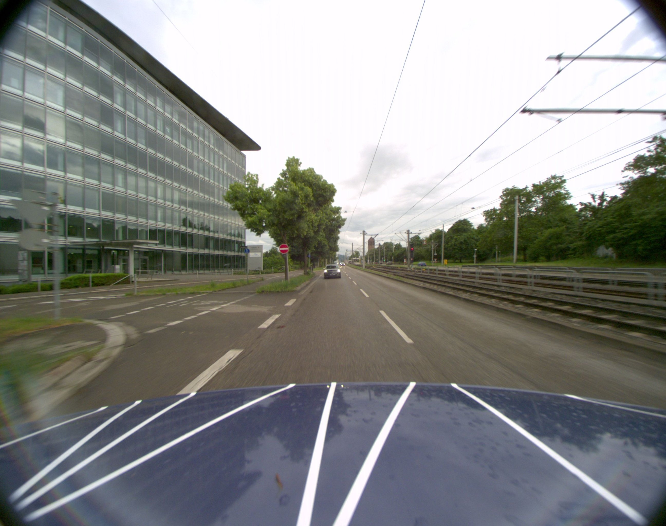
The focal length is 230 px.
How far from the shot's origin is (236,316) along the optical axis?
784cm

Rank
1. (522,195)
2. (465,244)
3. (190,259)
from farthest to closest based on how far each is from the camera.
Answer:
(465,244)
(522,195)
(190,259)

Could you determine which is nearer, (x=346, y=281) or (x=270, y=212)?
(x=270, y=212)

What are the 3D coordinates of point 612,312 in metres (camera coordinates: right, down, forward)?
(7.84, 1.32, 6.58)

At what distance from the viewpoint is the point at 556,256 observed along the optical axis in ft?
120

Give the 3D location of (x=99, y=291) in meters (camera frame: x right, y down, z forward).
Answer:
(-17.66, 1.91, 17.58)

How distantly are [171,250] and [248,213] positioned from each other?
98.2 feet

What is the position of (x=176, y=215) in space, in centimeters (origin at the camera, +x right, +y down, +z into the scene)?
(-2652, -839, 3940)

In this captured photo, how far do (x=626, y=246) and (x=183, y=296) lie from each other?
36.0 m

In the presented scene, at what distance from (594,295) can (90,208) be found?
43.0m

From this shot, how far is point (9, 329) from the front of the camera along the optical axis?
229 inches

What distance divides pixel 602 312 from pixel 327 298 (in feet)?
30.3

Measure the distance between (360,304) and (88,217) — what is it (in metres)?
35.7

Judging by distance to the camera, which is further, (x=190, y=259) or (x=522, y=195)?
(x=522, y=195)

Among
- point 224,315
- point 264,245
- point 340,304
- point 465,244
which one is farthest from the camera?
point 465,244

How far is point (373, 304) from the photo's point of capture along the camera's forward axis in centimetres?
810

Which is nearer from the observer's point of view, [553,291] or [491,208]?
[553,291]

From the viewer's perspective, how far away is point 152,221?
34697 mm

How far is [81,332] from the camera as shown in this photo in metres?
6.21

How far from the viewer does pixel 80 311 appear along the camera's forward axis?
33.5ft

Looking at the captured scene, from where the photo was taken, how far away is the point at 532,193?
43.3 metres

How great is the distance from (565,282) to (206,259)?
4960cm

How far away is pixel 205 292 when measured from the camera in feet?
47.9
